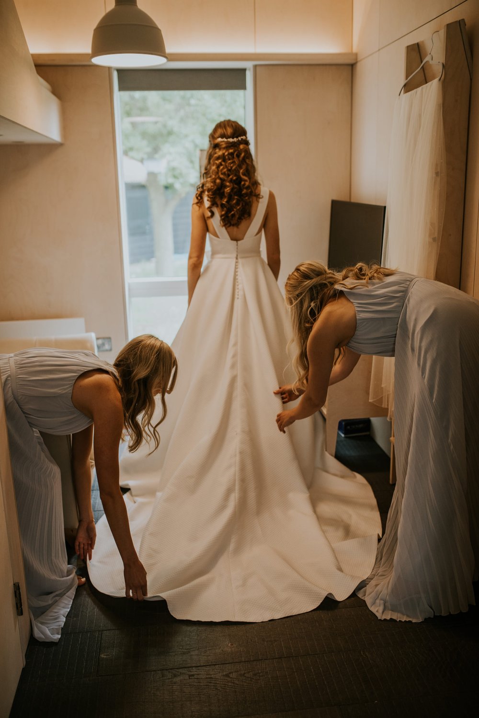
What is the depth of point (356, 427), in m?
3.949
